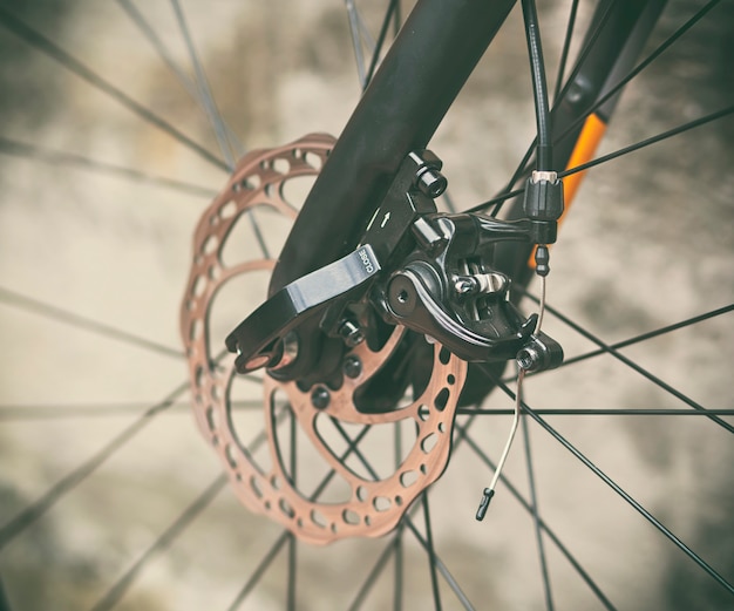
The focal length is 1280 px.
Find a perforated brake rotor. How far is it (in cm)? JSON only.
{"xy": [216, 381], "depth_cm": 50.6}
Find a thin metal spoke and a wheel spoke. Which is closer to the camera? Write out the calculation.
Thin metal spoke: pixel (398, 534), depth ≈ 65.6 cm
Wheel spoke: pixel (535, 510), depth ≈ 57.3 cm
Depths: 57.3 < 65.6
Closer to the camera: wheel spoke
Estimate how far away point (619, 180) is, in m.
0.642
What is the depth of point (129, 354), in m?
0.756
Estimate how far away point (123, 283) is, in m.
0.745
